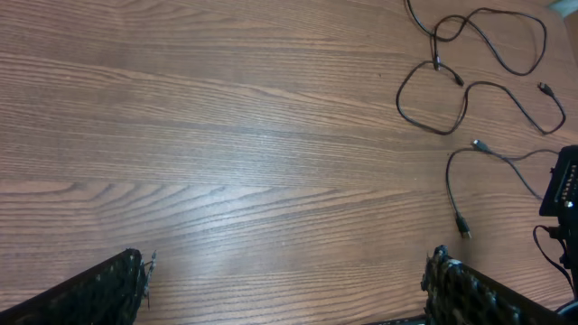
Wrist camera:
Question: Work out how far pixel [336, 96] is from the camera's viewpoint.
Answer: 51.7 centimeters

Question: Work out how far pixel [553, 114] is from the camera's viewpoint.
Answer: 72.4 centimeters

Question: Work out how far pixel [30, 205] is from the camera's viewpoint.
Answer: 33.7 centimeters

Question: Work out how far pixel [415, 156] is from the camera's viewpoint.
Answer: 54.6 centimeters

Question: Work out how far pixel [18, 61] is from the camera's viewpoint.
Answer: 36.7 centimeters

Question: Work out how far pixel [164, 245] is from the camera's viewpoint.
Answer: 37.6 centimeters

